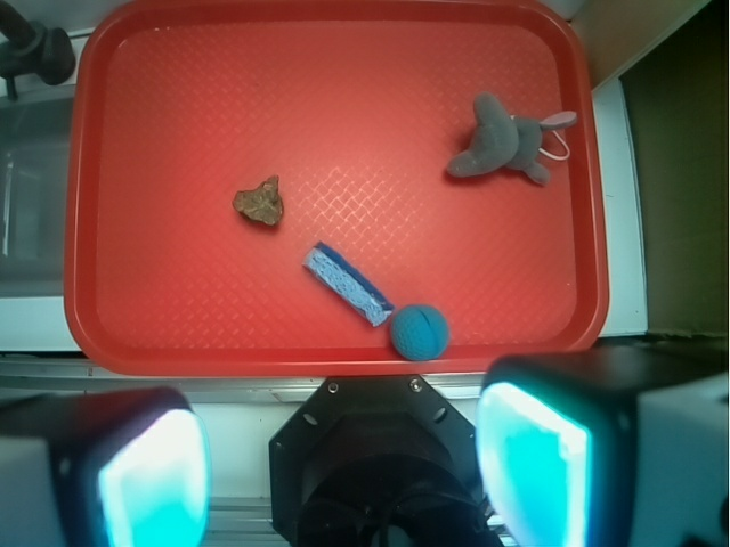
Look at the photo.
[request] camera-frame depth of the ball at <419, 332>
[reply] 253 millimetres
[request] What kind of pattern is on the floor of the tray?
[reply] A textured crisscross pattern
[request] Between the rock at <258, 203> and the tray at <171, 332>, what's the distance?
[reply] 117 millimetres
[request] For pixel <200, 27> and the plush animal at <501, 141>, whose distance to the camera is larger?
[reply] pixel <200, 27>
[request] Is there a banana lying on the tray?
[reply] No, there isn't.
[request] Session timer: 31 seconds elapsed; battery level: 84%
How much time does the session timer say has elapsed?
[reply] The session timer says 31 seconds have elapsed.
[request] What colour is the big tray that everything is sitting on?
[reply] The tray is red.
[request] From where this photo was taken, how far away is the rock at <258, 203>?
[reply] 253 millimetres
